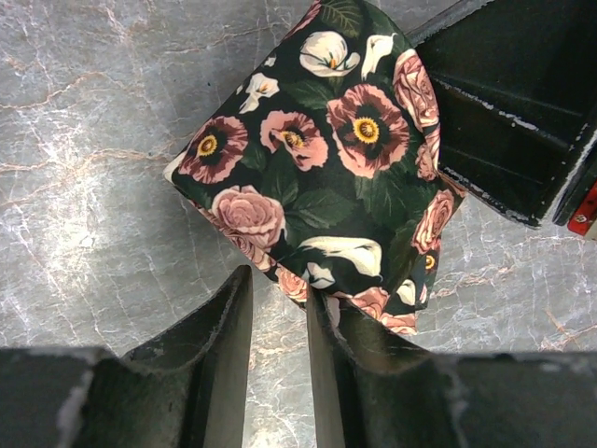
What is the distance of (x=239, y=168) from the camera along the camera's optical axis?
0.332 feet

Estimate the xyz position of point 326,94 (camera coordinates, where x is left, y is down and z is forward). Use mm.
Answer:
(-7, -33, 103)

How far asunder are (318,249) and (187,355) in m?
0.042

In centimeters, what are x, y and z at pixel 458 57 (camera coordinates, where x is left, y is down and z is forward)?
(-4.3, -4.5, 11.0)

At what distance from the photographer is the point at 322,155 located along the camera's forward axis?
0.101 meters

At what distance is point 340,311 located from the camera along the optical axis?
0.326ft

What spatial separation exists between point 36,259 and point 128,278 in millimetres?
31

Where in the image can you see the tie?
[320, 168]

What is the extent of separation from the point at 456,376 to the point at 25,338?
159 millimetres

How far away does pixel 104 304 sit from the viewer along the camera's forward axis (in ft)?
0.486

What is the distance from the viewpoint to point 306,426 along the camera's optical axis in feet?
0.613

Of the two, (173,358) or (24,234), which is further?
(24,234)

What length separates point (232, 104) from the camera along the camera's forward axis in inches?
4.31

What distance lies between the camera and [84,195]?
139mm

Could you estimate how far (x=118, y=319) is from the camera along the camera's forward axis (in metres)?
0.151

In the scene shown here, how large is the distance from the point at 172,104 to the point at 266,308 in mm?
89

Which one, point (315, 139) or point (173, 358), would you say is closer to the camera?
point (173, 358)

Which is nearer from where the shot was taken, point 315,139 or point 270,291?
point 315,139
